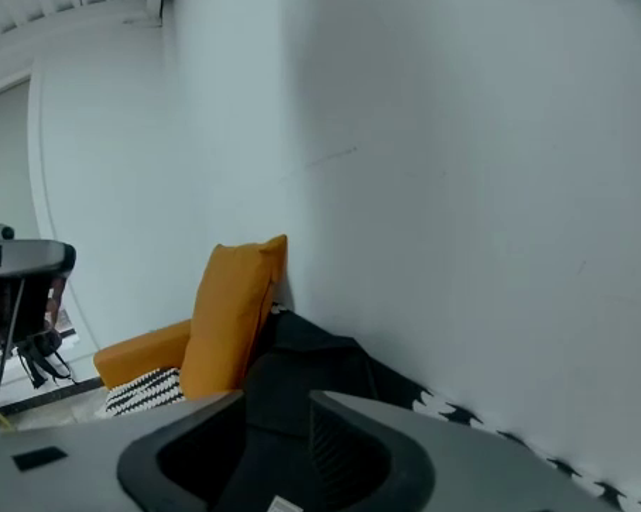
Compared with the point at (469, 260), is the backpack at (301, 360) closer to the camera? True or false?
False.
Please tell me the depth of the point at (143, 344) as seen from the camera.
About 58.9 cm.
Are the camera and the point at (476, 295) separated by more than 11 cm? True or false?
True.
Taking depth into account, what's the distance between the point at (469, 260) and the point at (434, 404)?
About 16.7 cm.
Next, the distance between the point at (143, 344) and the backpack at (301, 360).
About 73.1 cm.
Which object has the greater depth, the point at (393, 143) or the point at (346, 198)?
The point at (346, 198).
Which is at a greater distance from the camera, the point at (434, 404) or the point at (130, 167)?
The point at (130, 167).
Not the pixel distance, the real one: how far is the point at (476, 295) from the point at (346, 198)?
About 19.0 cm.
